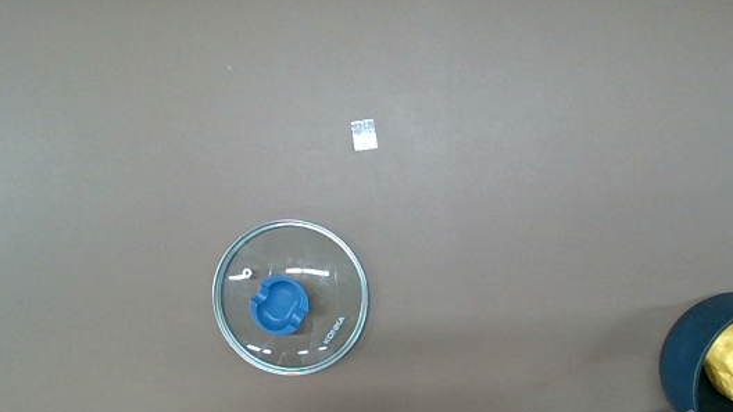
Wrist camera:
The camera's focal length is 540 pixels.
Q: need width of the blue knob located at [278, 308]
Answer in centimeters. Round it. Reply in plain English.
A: The span of the blue knob located at [278, 308] from edge to edge is 5 cm.
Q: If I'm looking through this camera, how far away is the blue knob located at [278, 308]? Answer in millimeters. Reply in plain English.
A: The camera is separated from the blue knob located at [278, 308] by 545 mm.
